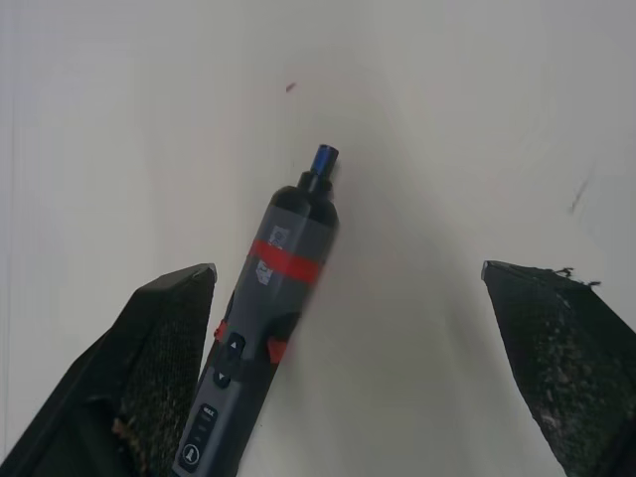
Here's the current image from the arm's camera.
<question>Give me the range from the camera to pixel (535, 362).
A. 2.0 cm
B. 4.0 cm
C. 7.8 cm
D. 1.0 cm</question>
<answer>C</answer>
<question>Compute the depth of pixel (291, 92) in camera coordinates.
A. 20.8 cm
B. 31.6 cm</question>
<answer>A</answer>
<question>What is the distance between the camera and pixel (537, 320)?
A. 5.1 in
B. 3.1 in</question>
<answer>B</answer>
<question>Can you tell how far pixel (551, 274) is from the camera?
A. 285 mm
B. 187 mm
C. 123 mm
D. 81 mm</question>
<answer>D</answer>
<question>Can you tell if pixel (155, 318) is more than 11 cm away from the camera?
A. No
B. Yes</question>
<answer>A</answer>
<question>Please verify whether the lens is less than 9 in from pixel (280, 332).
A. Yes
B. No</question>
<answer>A</answer>
